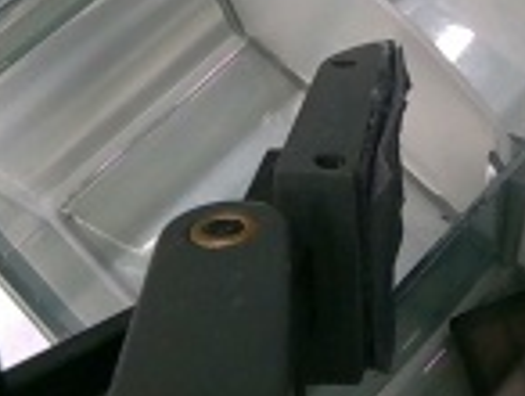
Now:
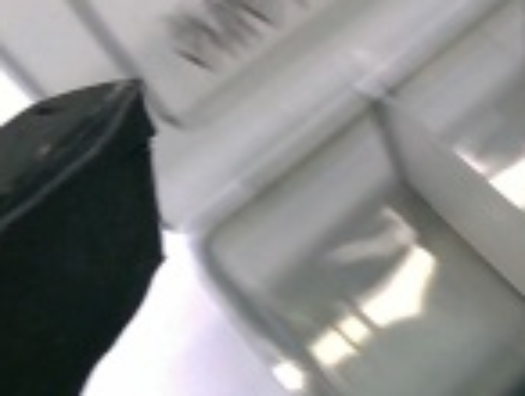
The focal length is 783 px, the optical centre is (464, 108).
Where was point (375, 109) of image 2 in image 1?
out of view
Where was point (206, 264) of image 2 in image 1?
out of view
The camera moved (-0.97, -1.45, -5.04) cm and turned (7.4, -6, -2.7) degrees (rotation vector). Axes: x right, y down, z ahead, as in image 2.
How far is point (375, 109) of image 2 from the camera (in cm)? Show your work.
Match in image 1: out of view, so can't triangulate
Depth by eye ≈ 17.1 cm
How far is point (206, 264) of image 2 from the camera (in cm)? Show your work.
Match in image 1: out of view, so can't triangulate
Depth by eye ≈ 15.4 cm
